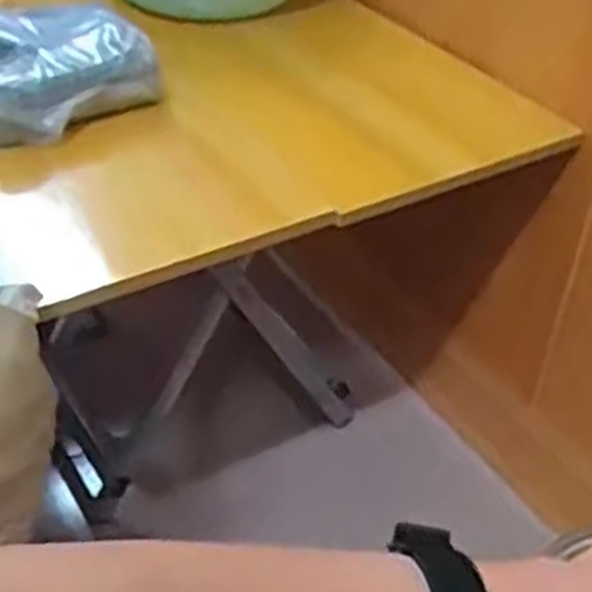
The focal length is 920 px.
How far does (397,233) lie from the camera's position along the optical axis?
107.4 cm

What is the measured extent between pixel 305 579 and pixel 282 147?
28.85 inches

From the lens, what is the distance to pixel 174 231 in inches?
36.42

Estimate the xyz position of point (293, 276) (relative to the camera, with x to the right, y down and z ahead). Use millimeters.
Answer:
(-3, -23, 1082)

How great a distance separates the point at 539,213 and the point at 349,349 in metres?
0.311

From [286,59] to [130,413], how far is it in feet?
1.559

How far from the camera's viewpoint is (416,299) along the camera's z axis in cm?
117.3

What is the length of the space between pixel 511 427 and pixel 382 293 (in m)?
0.295

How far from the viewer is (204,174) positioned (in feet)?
3.137

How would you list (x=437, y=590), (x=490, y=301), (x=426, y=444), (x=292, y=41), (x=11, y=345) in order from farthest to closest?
(x=426, y=444), (x=490, y=301), (x=292, y=41), (x=11, y=345), (x=437, y=590)

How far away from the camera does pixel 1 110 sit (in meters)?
0.862

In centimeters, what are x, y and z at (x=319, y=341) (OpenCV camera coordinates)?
(3.0, 5.9, 119.2)

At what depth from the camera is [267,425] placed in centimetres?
151.6

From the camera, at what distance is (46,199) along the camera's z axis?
86.6 centimetres

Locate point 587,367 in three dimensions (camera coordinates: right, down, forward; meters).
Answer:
(0.320, 0.079, 1.032)

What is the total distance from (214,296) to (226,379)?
0.406 metres

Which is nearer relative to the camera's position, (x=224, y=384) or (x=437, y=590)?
(x=437, y=590)

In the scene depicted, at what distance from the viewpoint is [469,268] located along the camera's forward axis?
3.772 ft

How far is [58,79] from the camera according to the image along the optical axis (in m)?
0.894

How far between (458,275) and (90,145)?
496 mm

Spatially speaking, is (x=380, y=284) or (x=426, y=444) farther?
(x=426, y=444)

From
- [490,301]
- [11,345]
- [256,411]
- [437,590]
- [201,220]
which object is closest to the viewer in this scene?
[437,590]
